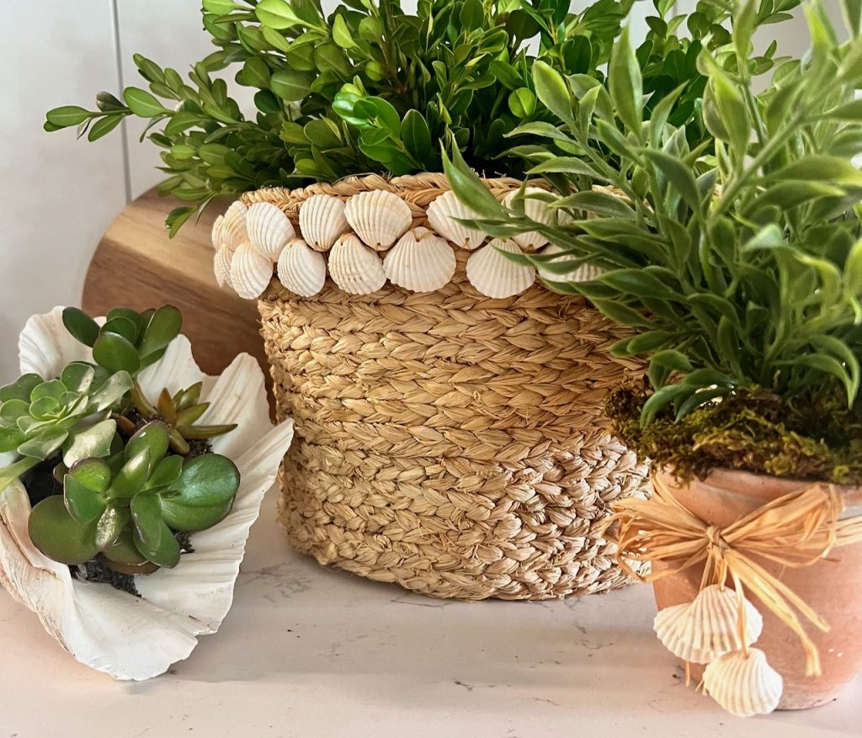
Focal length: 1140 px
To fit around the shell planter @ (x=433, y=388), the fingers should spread twenty-two centimetres.
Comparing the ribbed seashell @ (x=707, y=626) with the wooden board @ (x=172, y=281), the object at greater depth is the wooden board.
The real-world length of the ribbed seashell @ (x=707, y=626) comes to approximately four centimetres.
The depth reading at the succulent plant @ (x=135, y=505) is forty-seven centimetres.
